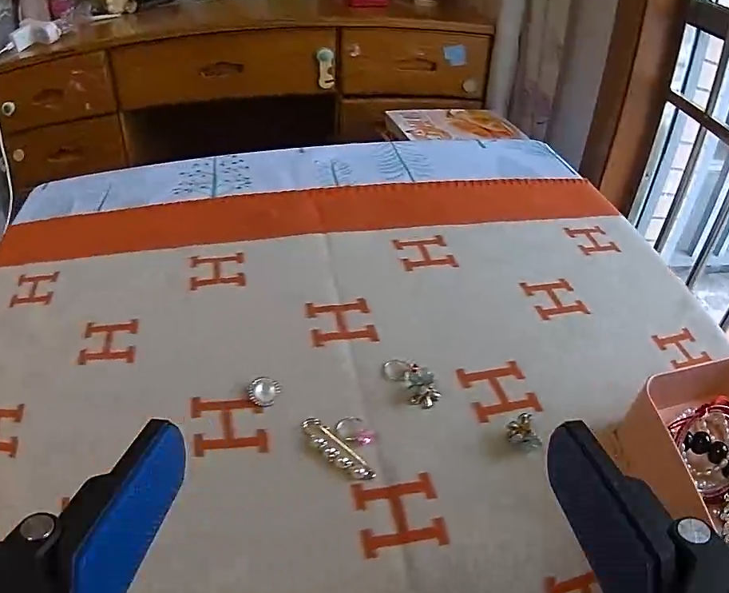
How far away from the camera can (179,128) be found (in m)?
1.125

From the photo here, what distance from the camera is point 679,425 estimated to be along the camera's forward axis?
274 mm

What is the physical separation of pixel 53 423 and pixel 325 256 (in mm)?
251

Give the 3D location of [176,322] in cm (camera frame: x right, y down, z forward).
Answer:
(-13.9, 1.9, 34.5)

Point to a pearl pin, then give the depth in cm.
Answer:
[338,449], 27.5 cm

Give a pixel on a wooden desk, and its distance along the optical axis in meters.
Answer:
(236,72), 0.943 meters

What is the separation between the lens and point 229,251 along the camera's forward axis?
40.8 cm

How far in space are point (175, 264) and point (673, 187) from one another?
0.981m

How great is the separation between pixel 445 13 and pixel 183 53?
0.596 meters

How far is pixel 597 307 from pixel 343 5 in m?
1.005

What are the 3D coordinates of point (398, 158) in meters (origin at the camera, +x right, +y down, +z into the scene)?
(0.040, -0.158, 0.549)

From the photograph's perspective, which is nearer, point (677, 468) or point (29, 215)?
point (677, 468)

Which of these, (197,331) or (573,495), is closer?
(573,495)

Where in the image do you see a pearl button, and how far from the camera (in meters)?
(264,392), 0.300 meters

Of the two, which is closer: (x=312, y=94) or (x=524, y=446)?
(x=524, y=446)

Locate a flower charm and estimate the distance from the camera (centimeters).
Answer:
[417, 384], 30.4 centimeters

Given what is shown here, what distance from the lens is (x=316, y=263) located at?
0.400 meters

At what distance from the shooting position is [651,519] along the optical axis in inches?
2.83

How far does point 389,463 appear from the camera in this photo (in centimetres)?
27.0

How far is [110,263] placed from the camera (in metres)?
0.393

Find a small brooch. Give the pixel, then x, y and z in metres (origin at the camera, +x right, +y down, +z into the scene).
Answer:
(521, 431), at (0.094, 0.081, 0.275)

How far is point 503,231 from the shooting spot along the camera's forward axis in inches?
17.49
